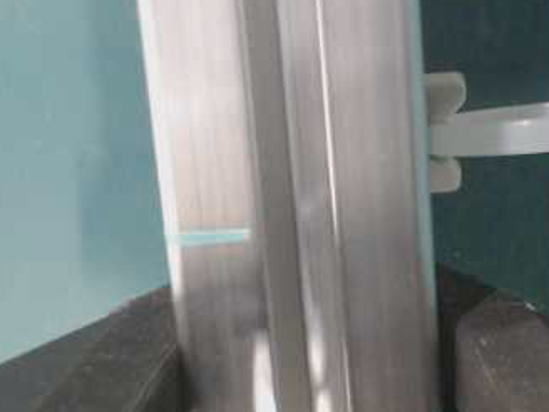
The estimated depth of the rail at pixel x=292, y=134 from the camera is 11 centimeters.
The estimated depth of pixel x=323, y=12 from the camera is 11 centimeters.
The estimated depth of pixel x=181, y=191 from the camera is 11 centimeters.
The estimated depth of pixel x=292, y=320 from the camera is 11 centimeters.
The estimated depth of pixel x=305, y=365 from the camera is 11 centimeters.
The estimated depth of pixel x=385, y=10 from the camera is 11 centimeters.
